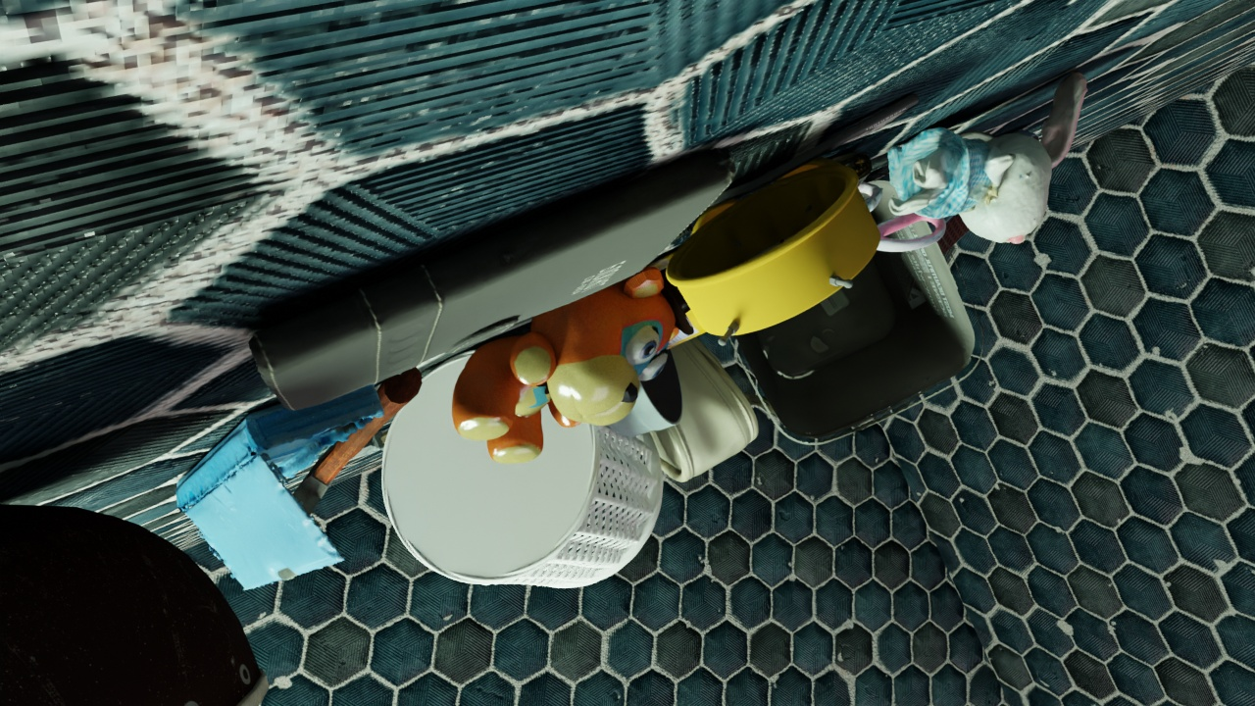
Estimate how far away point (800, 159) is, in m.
0.49
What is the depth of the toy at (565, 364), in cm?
58.1
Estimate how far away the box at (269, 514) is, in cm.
64.6
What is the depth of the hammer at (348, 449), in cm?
74.2
